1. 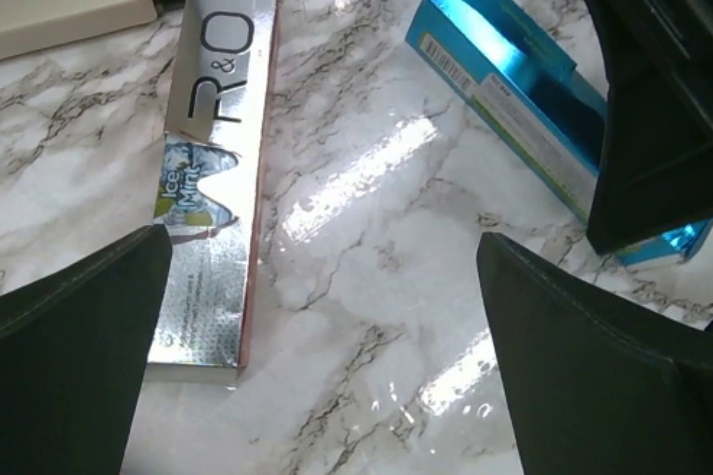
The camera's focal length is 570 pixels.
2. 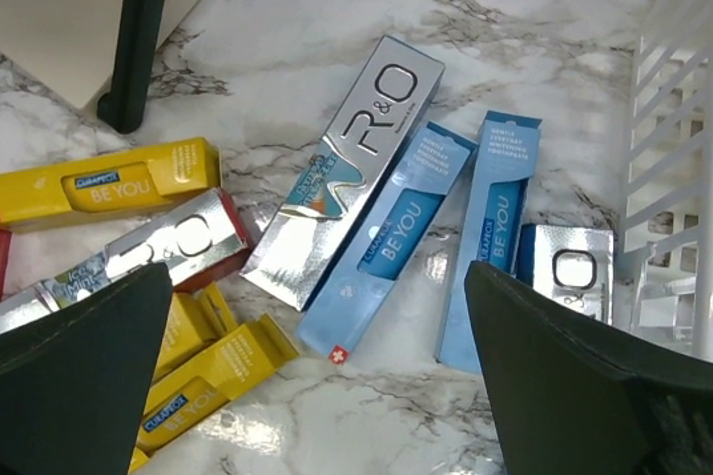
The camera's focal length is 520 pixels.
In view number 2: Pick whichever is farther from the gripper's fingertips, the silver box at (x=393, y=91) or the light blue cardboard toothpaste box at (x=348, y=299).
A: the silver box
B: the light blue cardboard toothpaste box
A: the silver box
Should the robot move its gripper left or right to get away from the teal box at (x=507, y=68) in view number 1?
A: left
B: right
A: left
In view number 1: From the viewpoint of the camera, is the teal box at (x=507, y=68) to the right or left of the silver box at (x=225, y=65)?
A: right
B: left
A: right
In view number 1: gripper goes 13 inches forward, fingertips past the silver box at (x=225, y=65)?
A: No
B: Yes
B: Yes
